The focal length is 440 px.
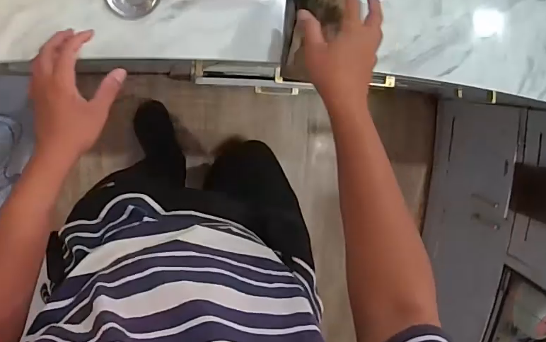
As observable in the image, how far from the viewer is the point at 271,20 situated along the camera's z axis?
578 mm

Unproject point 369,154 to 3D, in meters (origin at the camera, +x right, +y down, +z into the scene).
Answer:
(0.103, -0.017, 0.450)

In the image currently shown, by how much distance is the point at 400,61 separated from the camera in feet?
2.074

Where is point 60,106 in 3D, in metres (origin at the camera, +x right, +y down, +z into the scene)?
(-0.225, -0.072, 0.425)

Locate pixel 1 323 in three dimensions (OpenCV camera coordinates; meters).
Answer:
(-0.259, 0.154, 0.348)

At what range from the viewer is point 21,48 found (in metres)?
0.495

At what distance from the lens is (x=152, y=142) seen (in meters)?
1.344

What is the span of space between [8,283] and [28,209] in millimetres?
83

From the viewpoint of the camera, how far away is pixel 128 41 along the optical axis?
533 mm

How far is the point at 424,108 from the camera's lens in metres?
1.586

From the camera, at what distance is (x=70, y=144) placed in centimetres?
43.0

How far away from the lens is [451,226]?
1450mm

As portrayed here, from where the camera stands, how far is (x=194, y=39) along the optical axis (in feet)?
1.852
